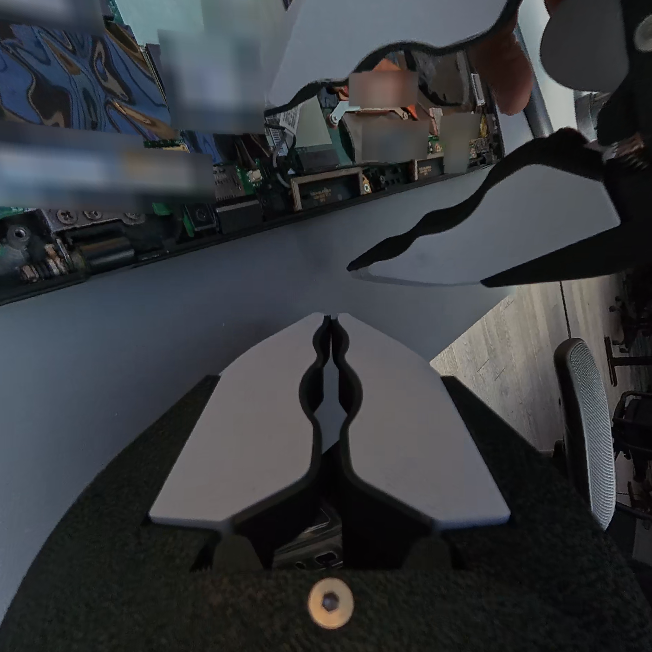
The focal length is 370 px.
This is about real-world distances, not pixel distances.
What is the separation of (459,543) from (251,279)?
0.371 feet

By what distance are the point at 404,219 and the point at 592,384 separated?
0.327 m

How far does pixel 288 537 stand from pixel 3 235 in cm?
9.3

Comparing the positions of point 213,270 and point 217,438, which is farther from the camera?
point 213,270

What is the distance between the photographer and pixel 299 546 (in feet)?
0.531

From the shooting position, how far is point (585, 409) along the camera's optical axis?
0.377 m

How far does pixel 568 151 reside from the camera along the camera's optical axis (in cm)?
9.8

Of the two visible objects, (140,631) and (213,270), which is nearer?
(140,631)

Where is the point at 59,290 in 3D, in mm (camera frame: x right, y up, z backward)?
(-72, 9, -104)

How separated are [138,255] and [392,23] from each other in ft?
0.288

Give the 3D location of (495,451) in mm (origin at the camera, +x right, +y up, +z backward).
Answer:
(34, -25, -73)

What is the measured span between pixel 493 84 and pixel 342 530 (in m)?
0.195

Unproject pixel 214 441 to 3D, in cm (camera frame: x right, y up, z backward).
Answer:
(-2.3, -2.4, -7.6)

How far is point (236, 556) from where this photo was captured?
0.182 ft

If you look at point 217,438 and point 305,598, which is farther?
point 217,438

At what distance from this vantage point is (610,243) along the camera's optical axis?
0.099m

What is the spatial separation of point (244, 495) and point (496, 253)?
0.324 ft

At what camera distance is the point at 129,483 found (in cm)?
6.8

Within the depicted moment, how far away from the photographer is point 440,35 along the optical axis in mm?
90

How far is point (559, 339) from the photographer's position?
9.563 ft

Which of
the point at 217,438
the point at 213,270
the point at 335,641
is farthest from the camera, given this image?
the point at 213,270

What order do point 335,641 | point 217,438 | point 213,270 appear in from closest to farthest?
point 335,641 < point 217,438 < point 213,270

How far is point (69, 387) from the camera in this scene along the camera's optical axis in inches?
4.04
